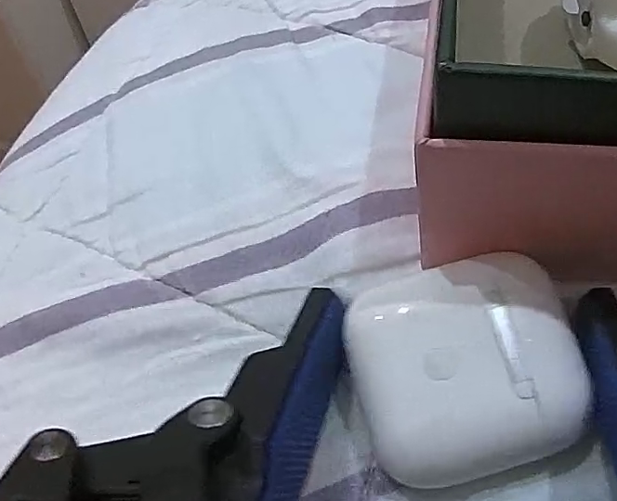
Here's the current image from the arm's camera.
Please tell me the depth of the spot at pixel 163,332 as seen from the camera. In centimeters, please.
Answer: Roughly 12.6 centimeters.
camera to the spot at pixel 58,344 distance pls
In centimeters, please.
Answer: Somewhere near 12.8 centimeters.
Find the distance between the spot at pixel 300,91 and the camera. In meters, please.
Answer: Looks like 0.157 meters.
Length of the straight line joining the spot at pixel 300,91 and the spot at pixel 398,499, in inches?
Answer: Roughly 4.3 inches in a straight line.
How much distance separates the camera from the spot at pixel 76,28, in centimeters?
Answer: 94.3 centimeters or so.
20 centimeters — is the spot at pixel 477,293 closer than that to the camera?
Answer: Yes
